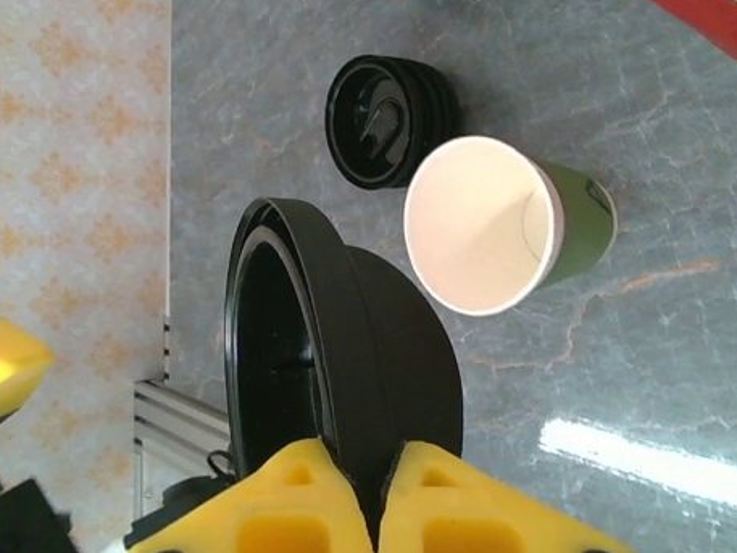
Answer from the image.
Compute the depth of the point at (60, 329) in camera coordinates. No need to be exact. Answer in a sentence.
The distance between the camera and the point at (60, 329) comes out to 73 cm.

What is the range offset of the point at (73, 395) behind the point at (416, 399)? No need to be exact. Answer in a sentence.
Behind the point at (416, 399), at a greater camera distance, sits the point at (73, 395), by 64 cm.

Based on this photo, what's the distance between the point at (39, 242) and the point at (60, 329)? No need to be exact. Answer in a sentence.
The actual distance between the point at (39, 242) and the point at (60, 329) is close to 10 cm.

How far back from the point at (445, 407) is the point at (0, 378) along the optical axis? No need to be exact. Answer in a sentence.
The point at (0, 378) is more remote from the camera than the point at (445, 407) by 6 cm.

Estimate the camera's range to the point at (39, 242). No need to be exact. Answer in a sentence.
Along the camera's viewing axis, the point at (39, 242) is 70 cm out.

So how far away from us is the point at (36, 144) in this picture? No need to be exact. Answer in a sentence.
Measured from the camera, the point at (36, 144) is 69 cm away.

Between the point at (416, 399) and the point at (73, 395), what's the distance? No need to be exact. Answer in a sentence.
Going straight from the point at (416, 399) to the point at (73, 395) covers 74 cm.

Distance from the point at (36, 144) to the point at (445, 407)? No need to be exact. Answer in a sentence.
The straight-line distance between the point at (445, 407) and the point at (36, 144) is 71 cm.

